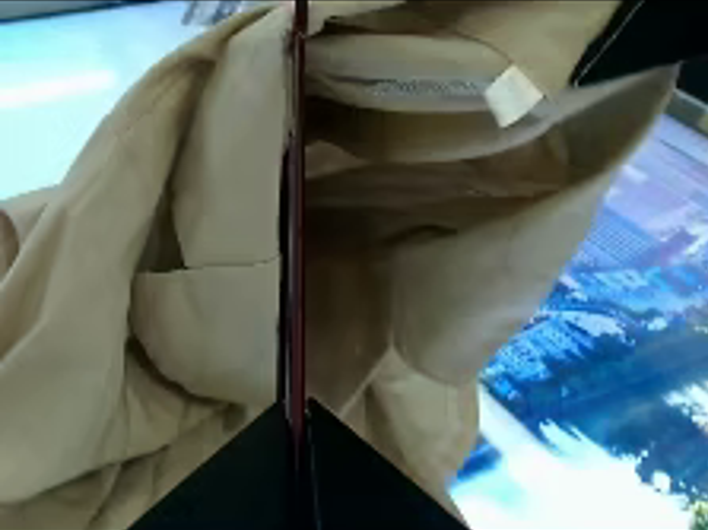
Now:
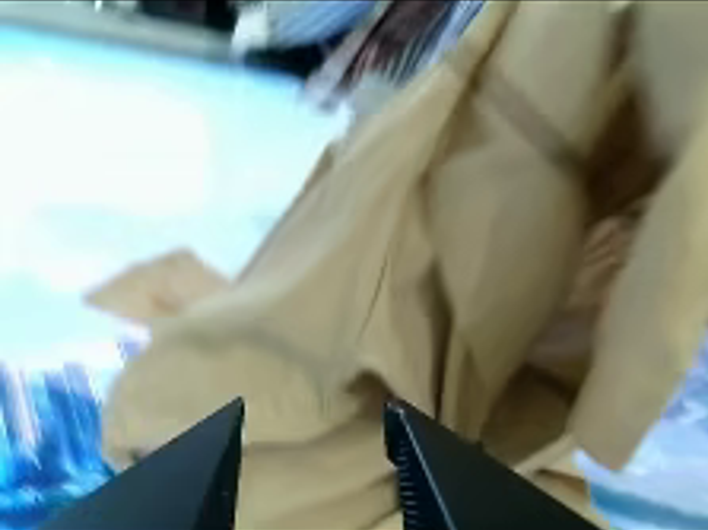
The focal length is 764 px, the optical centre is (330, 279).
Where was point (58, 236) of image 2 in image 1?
out of view
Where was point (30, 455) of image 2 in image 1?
out of view
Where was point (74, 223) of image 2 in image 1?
out of view
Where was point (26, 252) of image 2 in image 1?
out of view
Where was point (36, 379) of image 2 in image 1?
out of view
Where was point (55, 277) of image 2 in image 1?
out of view
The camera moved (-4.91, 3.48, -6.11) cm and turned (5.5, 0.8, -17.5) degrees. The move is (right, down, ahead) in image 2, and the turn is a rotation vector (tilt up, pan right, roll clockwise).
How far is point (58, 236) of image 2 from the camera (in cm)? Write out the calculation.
In image 1: out of view, so can't triangulate
Estimated depth ≈ 53.8 cm
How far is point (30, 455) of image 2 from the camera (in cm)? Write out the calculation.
In image 1: out of view, so can't triangulate
Estimated depth ≈ 42.0 cm
